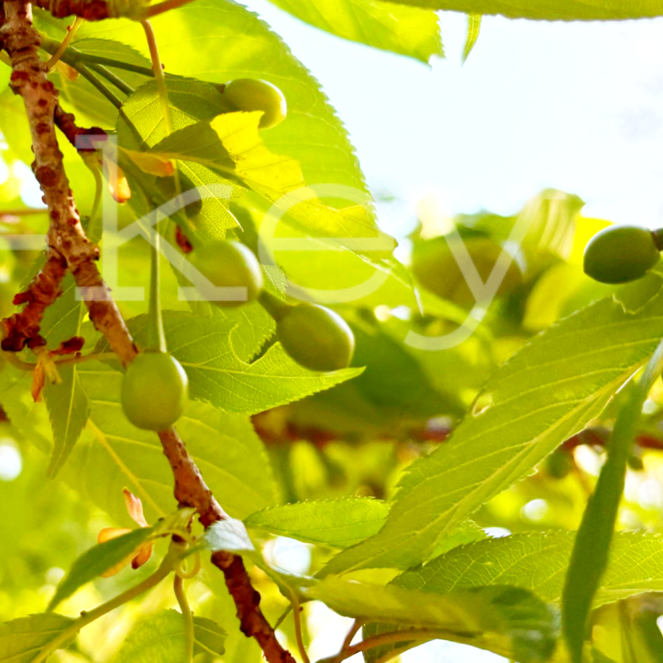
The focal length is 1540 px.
1. Please tell me the depth of the green unripe cherry at 154,391 as seen from the camera. (Unit: cm) Number only.
26.5
2. Can I get the width of the green unripe cherry at 154,391? (Unit: cm) Number only.
1.2
3. I'm wondering how far the green unripe cherry at 154,391 is from the cherry tree branch at 245,596. (Unit: cm) Number only.
4.7
